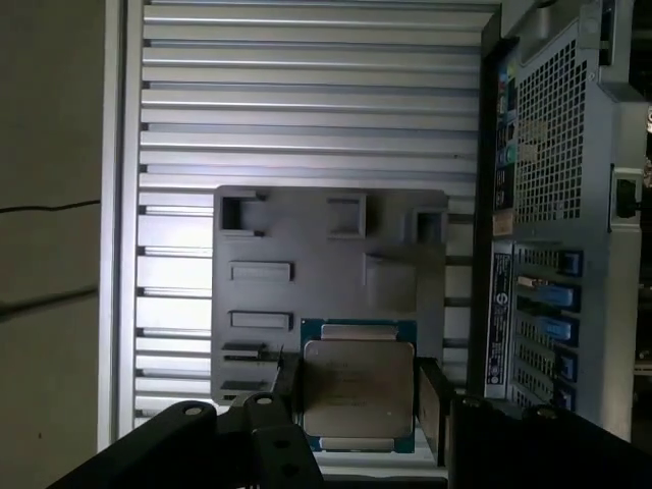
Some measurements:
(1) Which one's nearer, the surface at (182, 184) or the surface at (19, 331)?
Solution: surface at (182, 184)
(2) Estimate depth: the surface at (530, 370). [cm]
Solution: 32.3
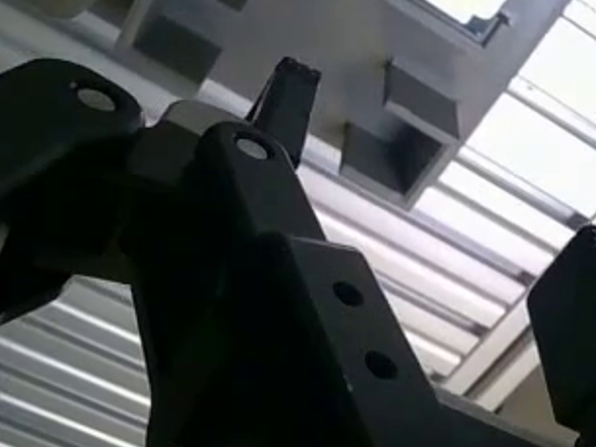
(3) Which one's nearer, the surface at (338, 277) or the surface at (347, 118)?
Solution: surface at (338, 277)
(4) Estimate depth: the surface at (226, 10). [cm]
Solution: 27.4
